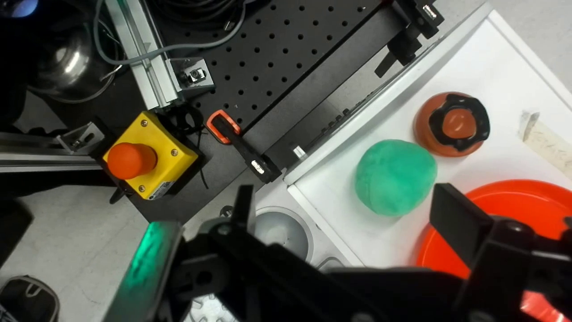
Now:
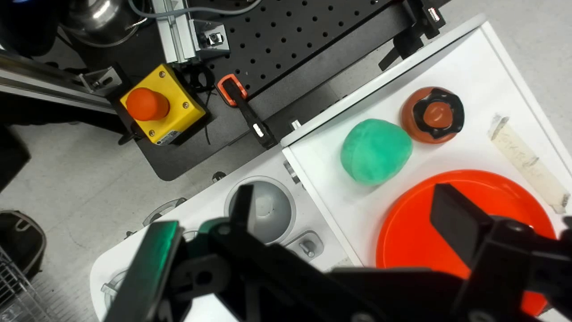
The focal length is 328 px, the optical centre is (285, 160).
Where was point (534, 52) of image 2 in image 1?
[529, 32]
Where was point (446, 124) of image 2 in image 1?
[470, 132]
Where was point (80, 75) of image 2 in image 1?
[58, 137]
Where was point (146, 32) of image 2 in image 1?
[123, 79]
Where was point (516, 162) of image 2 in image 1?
[557, 162]
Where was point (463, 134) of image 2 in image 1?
[491, 140]
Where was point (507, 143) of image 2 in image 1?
[542, 142]
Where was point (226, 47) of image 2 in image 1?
[210, 82]
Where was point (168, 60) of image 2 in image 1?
[149, 106]
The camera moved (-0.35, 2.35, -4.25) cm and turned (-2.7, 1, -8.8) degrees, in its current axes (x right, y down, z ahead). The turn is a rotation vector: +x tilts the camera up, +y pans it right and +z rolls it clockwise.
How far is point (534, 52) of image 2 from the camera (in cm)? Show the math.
Match in image 1: (529, 32)
Lens distortion: small
With the camera's turn undone = (529, 32) rotated by (2.7, -1, 8.8) degrees = (542, 55)
Disparity in x = 542 − 534 = 8 px, too small to triangulate
Depth ≈ 115.5 cm
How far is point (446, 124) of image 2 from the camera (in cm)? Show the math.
Match in image 1: (470, 132)
Lens distortion: small
With the camera's turn undone = (470, 132) rotated by (2.7, -1, 8.8) degrees = (466, 145)
Disparity in y = 145 − 124 = 21 px
Pixels from centre = 145 − 160 = -15 px
Depth = (focal length × move down − pixels from centre × move ahead) / disparity = (328 × 2.35 − (-15) × (-4.25)) / 21 = (770.8 − 63.75) / 21 = 707.05 / 21 = 33.7 cm
